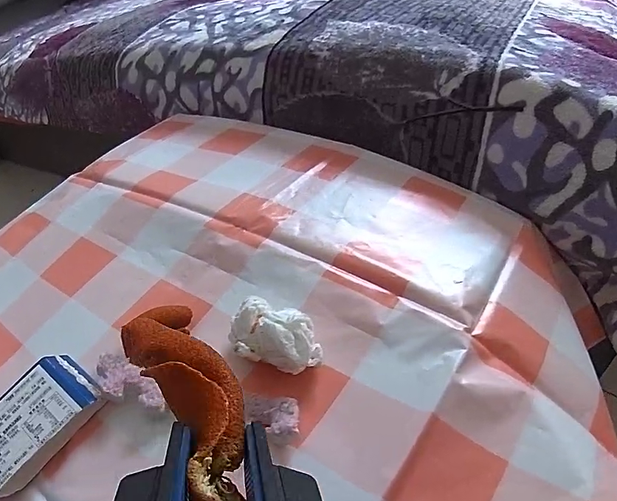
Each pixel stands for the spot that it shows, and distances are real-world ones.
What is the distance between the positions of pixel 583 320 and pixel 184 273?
0.404 m

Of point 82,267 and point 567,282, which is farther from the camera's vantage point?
point 567,282

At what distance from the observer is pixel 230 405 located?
114 mm

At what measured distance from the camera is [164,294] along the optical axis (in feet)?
1.092

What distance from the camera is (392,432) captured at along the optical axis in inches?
9.41

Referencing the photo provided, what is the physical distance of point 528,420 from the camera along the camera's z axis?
237 mm

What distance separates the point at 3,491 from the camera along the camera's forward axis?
199mm

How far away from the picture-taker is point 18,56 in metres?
0.862

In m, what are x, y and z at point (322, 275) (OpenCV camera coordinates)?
(0.010, 0.017, 0.323)

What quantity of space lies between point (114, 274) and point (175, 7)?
66.7 cm

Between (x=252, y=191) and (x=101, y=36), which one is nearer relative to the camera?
(x=252, y=191)

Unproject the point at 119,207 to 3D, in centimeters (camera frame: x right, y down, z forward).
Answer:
(-17.8, -4.5, 40.9)

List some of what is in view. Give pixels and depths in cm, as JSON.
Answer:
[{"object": "table", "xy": [480, 404], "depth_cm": 24.5}, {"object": "peel", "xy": [207, 389], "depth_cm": 11.6}]

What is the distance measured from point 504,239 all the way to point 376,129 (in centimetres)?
18.3

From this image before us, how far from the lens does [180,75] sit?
0.586m

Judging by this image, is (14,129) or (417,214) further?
(14,129)

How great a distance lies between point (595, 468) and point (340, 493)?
16.2cm

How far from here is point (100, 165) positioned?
1.590 feet
